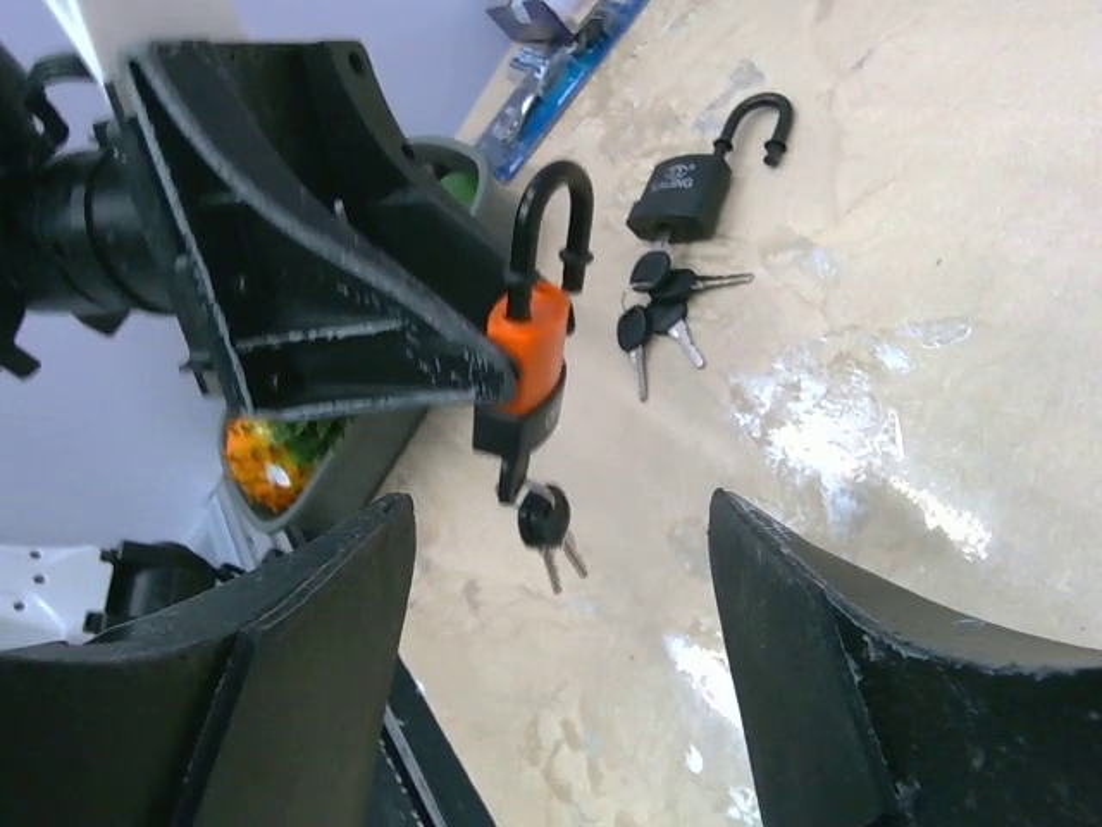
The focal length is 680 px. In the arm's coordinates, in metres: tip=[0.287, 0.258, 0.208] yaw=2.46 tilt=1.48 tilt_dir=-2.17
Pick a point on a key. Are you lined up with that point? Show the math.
Key: pixel (632, 328)
Where the gripper would land if it went straight down: (864, 665)
Error right in the image ≈ -0.086 m
Error up in the image ≈ 0.209 m
Image right, in the arm's axes = (cos(yaw), sin(yaw)) = (cos(2.46), sin(2.46)) = (-0.777, 0.630)
Image up, in the arm's axes = (-sin(yaw), cos(yaw)) = (-0.630, -0.777)
Move = error right * image right + error up * image up = -0.086 * (-0.777, 0.630) + 0.209 * (-0.630, -0.777) = (-0.065, -0.217) m
New position = tip + move = (0.287, 0.258) + (-0.065, -0.217) = (0.222, 0.041) m
Distance to move = sqrt((-0.065)^2 + (-0.217)^2) = 0.227 m
Lined up (within 0.02 m)? 0.227 >= 0.02, so no
